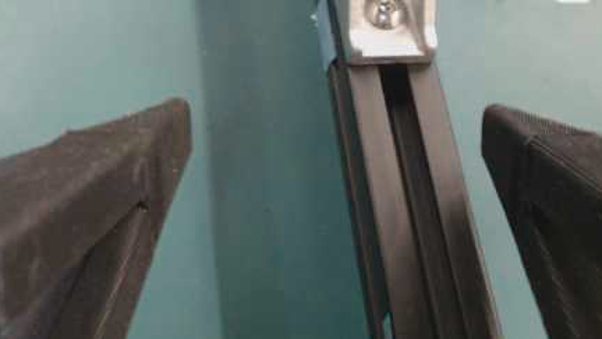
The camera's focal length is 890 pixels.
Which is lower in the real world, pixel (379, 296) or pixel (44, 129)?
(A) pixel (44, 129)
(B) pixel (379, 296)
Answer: (A)
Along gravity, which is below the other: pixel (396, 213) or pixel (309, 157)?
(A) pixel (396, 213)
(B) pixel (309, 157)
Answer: (B)
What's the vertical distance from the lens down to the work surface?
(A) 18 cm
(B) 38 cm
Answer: (A)
